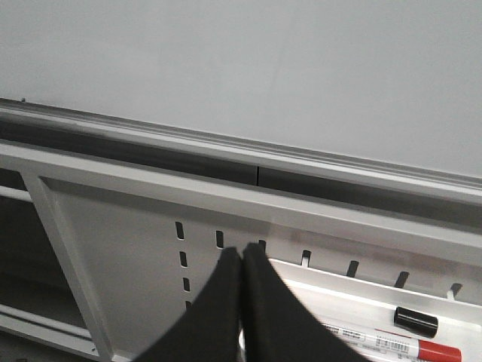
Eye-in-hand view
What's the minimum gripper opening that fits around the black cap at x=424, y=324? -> About 17 millimetres
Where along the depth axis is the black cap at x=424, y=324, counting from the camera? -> About 311 millimetres
